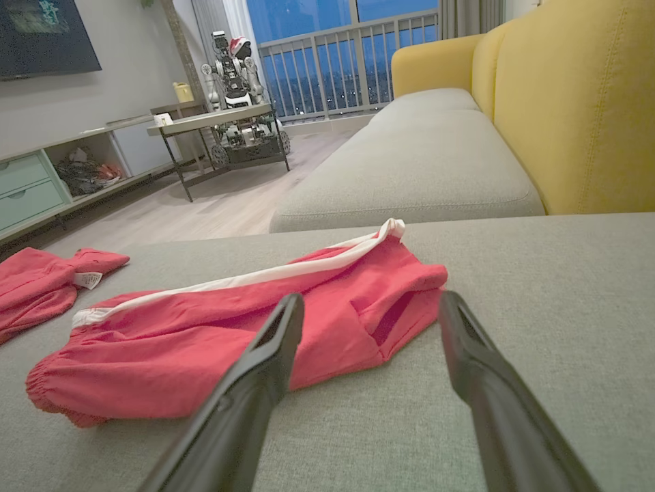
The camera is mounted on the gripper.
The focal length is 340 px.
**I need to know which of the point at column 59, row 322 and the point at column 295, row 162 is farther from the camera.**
The point at column 295, row 162

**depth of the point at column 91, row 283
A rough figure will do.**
19in

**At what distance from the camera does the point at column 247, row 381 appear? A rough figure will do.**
3in

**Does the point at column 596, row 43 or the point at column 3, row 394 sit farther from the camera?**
The point at column 596, row 43

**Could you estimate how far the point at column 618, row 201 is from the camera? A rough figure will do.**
19in

